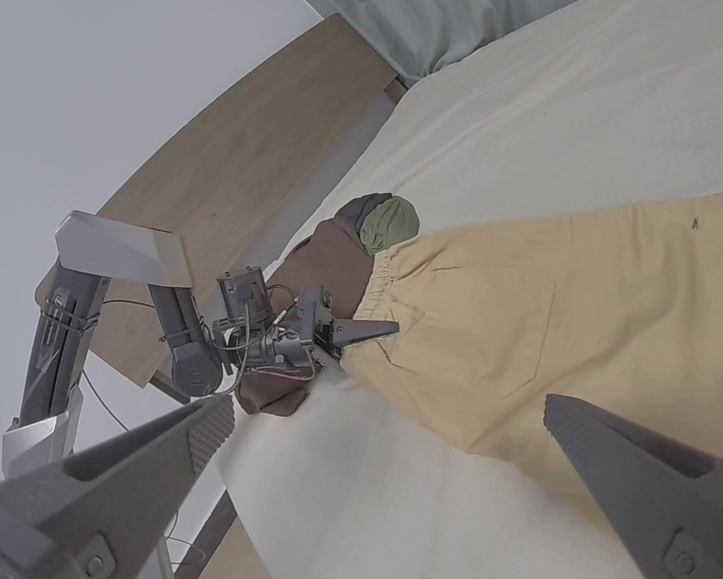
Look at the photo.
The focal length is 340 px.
Estimate the distance from the camera to point <190, 13>.
[A] 18.2 in [B] 4.9 in [C] 9.4 in [D] 35.2 in
Answer:
D
What's the camera's distance to point <567, 420>?
[A] 3.3 in [B] 6.5 in
Answer:
A
At what distance from the camera does point <640, 286> appear?
[A] 15.6 in [B] 30.4 in [C] 8.0 in [D] 4.1 in
Answer:
C
Find the distance between point <466, 37> and point <567, 420>.
[A] 53.6 in [B] 97.4 in
Answer:
A
Which is closer to where the photo was taken from, point <639, 63> or point <500, 72>?
[A] point <500, 72> [B] point <639, 63>
Answer:
B
What's the distance to point <466, 37> from the camera position?
[A] 19.3 in [B] 39.0 in [C] 78.8 in
Answer:
B
